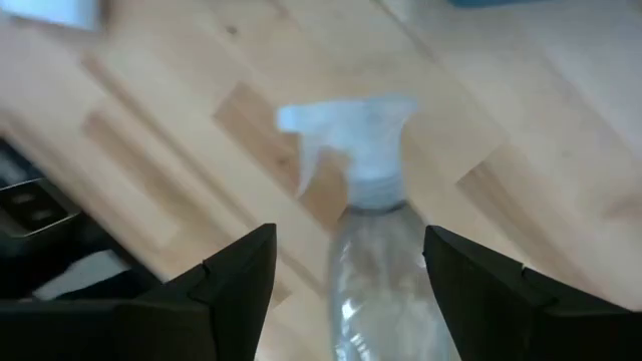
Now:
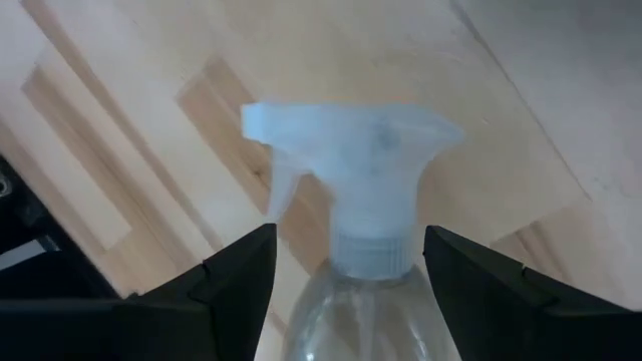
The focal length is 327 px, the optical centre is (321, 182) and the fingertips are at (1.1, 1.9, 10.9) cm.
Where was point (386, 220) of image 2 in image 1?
[383, 166]
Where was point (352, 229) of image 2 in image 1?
[364, 175]
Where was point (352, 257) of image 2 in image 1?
[366, 192]
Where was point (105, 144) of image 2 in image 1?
[156, 162]
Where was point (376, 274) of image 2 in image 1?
[383, 201]
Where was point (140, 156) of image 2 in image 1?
[187, 166]
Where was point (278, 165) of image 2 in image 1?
[306, 147]
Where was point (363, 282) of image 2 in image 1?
[374, 211]
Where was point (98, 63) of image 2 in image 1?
[147, 100]
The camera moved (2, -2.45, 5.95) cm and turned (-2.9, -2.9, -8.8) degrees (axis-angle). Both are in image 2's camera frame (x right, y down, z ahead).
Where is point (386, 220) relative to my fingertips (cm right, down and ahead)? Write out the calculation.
In image 1: (383, 166)
Lens distortion: small
With the camera's turn undone = (383, 166) rotated by (2.9, 2.9, 8.8) degrees = (404, 160)
Parallax in y = 160 − 220 = -60 px
Pixels from centre = 160 − 182 = -22 px
Depth = (focal length × move down − pixels from centre × move ahead) / parallax = (327 × (-2.45) − (-22) × 5.95) / (-60) = (-801.15 − (-130.9)) / (-60) = -670.25 / (-60) = 11.2 cm
Right of the camera = (x − centre x) × depth / focal length = (386 − 321) × 11.2 / 327 = 2.2 cm
Down from the camera = (y − centre y) × depth / focal length = (220 − 182) × 11.2 / 327 = 1.3 cm
Offset = (right, down, depth) − fingertips = (2.2, 1.3, 11.2) − (1.1, 1.9, 10.9) = (1.1, -0.6, 0.3) cm
Would the fingertips close on that exact spot? yes
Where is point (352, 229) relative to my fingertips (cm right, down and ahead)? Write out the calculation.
In image 1: (364, 175)
Lens distortion: small
With the camera's turn undone = (364, 175) rotated by (2.9, 2.9, 8.8) degrees = (383, 166)
Parallax in y = 166 − 229 = -63 px
Pixels from centre = 166 − 182 = -16 px
Depth = (focal length × move down − pixels from centre × move ahead) / parallax = (327 × (-2.45) − (-16) × 5.95) / (-63) = (-801.15 − (-95.2)) / (-63) = -705.95 / (-63) = 11.2 cm
Right of the camera = (x − centre x) × depth / focal length = (352 − 321) × 11.2 / 327 = 1.1 cm
Down from the camera = (y − centre y) × depth / focal length = (229 − 182) × 11.2 / 327 = 1.6 cm
Offset = (right, down, depth) − fingertips = (1.1, 1.6, 11.2) − (1.1, 1.9, 10.9) = (0.0, -0.3, 0.3) cm
Would the fingertips close on that exact spot? yes
